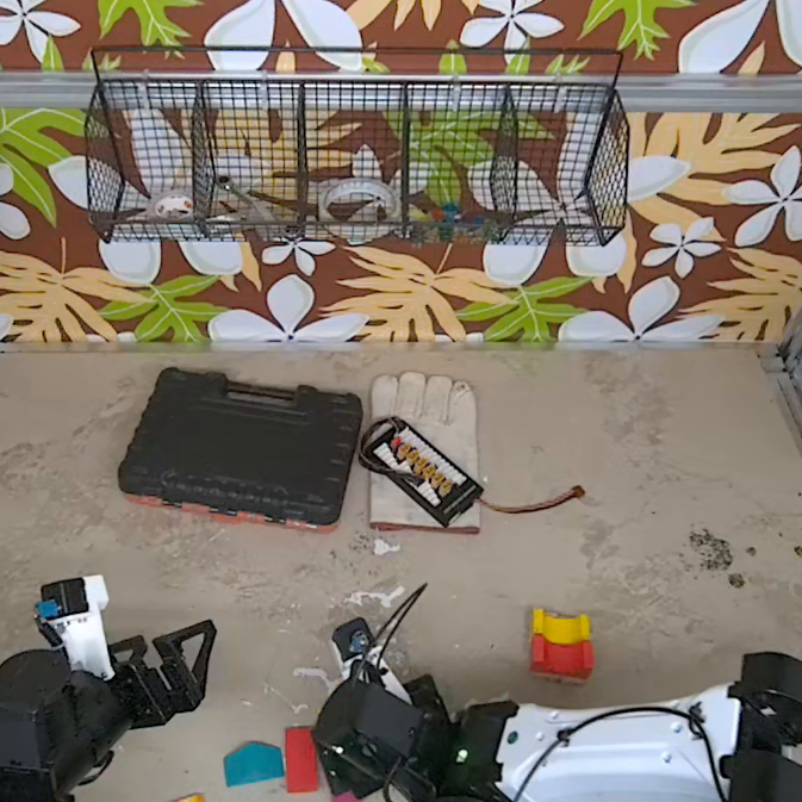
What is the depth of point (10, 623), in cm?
96.4
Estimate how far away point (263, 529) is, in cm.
102.4
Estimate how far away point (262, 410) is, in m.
1.095
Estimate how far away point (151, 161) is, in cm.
100.1
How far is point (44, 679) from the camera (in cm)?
65.1
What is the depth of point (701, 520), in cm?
105.9
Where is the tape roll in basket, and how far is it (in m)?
(358, 199), 1.000 m
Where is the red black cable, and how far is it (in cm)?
(580, 490), 107.4 cm
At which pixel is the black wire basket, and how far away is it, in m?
(203, 143), 0.978 m
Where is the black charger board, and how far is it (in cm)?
(424, 473), 105.6 cm
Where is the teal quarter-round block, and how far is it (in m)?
(243, 765), 0.864 m
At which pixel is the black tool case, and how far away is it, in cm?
(274, 459), 105.9 cm
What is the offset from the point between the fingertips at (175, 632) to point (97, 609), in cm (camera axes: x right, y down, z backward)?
-5.3, -3.8, 8.3
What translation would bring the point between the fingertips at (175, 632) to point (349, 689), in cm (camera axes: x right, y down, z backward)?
16.4, 1.2, 14.8
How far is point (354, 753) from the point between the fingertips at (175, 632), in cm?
24.5
